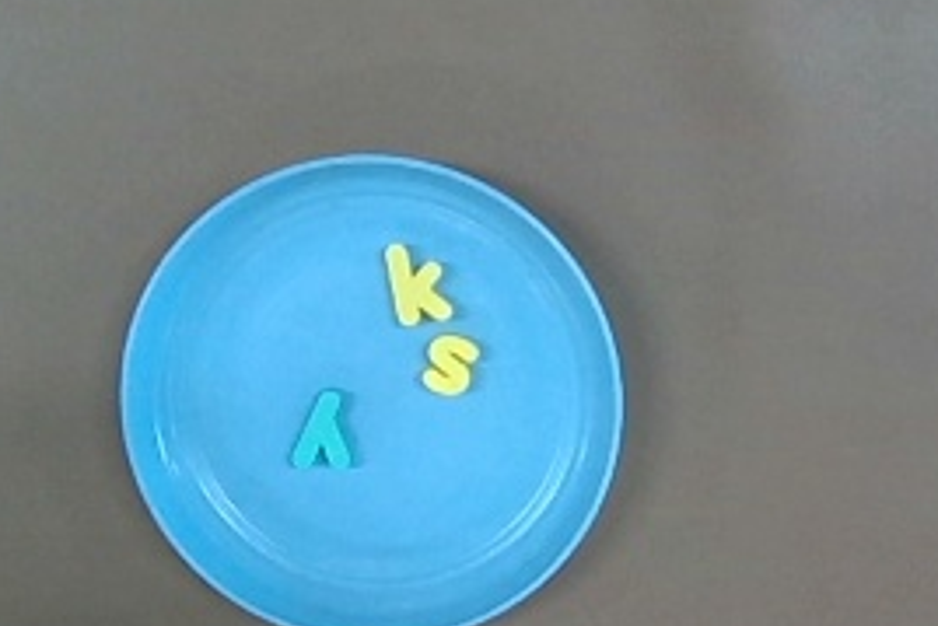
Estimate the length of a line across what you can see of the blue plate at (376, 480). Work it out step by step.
Real size ≈ 19.7 cm
Edge pixels: (124, 398), (621, 398)
Apparent size = 621 − 124 = 497 px
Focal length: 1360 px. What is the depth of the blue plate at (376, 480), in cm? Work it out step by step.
Distance from the camera = focal length × real size / apparent size = 1360 × 19.7 / 497 = 53.9 cm
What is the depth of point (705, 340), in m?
0.57
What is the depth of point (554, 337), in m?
0.55
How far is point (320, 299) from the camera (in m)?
0.55
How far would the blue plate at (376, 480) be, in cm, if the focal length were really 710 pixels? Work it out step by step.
Distance from the camera = focal length × real size / apparent size = 710 × 19.7 / 497 = 28.1 cm
